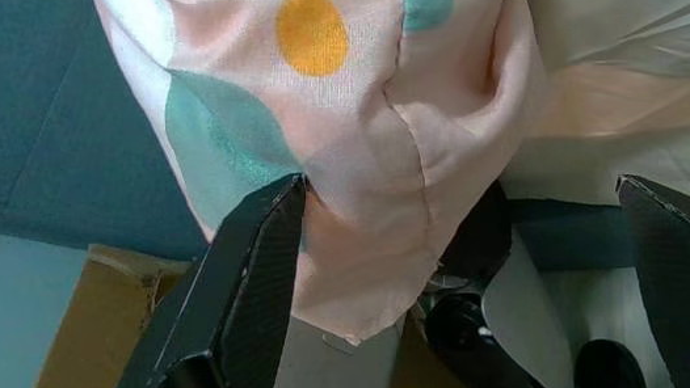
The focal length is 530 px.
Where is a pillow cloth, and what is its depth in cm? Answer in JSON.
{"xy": [314, 9], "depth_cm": 10.3}
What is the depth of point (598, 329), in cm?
61.0
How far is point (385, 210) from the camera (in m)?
0.116
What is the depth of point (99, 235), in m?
0.490
